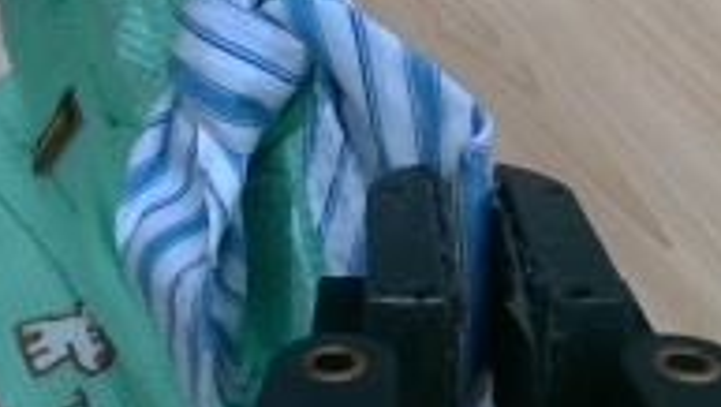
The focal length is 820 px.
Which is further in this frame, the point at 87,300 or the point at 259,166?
the point at 87,300

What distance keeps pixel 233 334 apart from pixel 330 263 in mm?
15

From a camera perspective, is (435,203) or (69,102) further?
(69,102)

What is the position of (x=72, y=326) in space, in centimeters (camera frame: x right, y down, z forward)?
(-7.7, 3.3, 22.2)

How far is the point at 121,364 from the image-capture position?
219mm

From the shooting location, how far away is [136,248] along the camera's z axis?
98 millimetres

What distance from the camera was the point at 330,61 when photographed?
9.5 cm

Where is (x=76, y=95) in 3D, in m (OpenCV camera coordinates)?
(-0.059, -0.023, 0.172)

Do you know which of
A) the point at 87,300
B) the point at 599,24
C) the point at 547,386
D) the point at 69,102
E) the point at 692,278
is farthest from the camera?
the point at 599,24

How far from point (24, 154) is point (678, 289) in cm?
21.3

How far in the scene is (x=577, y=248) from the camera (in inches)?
3.19

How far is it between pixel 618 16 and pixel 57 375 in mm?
245

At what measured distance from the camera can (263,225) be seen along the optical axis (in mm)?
105

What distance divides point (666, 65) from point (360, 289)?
0.274 meters

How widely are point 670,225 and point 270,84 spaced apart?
0.734 feet

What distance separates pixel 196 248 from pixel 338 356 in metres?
0.031

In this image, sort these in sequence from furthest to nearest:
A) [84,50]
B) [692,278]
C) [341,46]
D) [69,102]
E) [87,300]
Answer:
[692,278] > [87,300] > [69,102] > [84,50] > [341,46]

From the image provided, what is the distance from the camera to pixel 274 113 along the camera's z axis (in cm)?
10.0

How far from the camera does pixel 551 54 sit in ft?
1.007

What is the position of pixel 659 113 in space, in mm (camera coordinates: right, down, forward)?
(115, -34, 306)

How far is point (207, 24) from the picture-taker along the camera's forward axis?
0.097 meters

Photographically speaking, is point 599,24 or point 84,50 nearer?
point 84,50

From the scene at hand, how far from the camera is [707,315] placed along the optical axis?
10.67 inches
